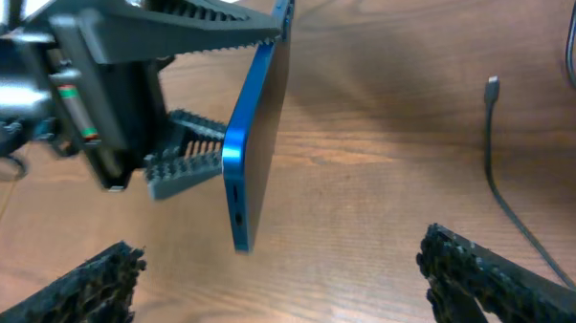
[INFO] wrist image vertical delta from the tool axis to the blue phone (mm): up by 25
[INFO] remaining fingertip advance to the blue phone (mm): 26
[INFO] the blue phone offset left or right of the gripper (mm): left by 7
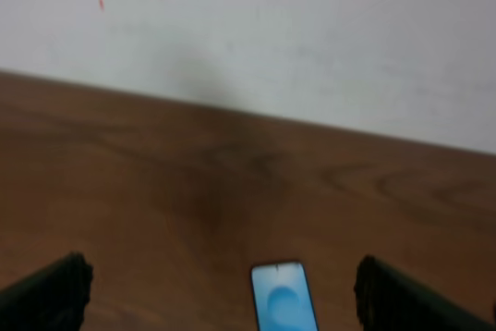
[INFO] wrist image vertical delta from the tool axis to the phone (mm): down by 261
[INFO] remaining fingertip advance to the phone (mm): 195
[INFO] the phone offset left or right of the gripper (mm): right by 75
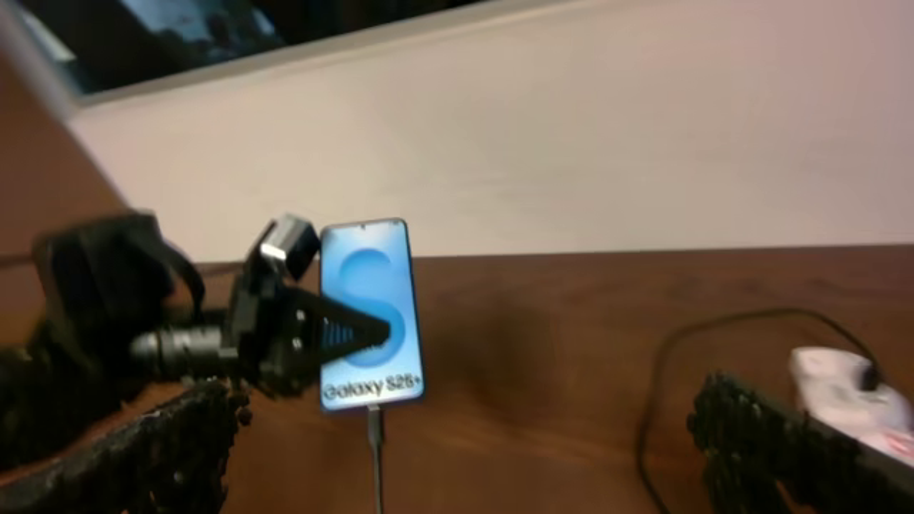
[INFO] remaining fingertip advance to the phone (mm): 191
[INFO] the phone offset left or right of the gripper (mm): left by 56
